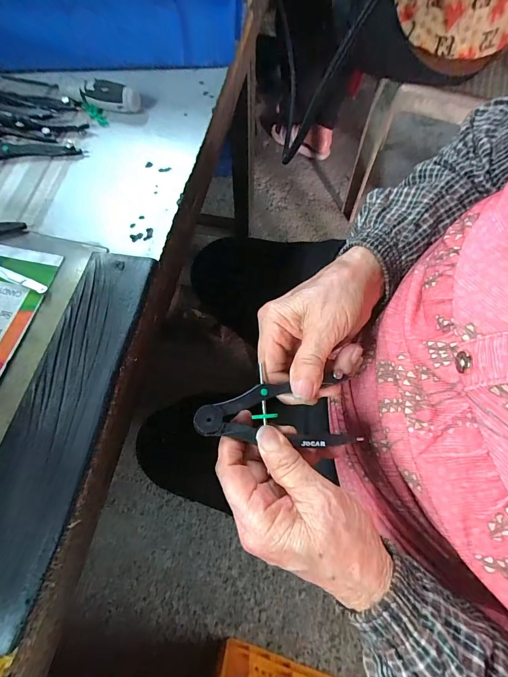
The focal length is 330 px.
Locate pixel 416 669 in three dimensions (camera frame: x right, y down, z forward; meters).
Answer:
(0.083, 0.170, 0.168)

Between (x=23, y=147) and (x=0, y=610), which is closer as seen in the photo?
(x=0, y=610)

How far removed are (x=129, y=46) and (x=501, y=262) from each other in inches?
16.09

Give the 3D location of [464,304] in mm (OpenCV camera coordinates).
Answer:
(121, -20, 189)

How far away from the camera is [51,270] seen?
0.25 m

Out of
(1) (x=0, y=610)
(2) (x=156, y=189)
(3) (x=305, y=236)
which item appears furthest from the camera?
(3) (x=305, y=236)

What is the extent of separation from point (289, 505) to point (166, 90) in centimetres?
41.7

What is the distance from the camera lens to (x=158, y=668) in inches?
26.95

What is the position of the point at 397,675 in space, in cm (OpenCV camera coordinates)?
(7.5, 17.8, 17.3)

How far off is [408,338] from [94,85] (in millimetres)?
373

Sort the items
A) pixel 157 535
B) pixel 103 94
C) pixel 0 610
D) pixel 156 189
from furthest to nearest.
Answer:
1. pixel 157 535
2. pixel 103 94
3. pixel 156 189
4. pixel 0 610

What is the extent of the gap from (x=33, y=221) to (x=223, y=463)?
24.9 cm

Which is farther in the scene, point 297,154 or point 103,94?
point 297,154

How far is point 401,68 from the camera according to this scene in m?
0.76

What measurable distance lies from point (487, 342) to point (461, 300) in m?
0.03

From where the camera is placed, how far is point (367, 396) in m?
0.28

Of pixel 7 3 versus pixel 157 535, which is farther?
pixel 157 535

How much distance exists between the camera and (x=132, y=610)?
690 mm

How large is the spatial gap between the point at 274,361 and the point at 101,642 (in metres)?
0.82

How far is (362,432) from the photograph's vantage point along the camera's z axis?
11.16 inches

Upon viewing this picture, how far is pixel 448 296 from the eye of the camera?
20.2cm

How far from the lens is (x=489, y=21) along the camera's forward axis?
0.64 meters

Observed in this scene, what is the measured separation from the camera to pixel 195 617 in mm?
688
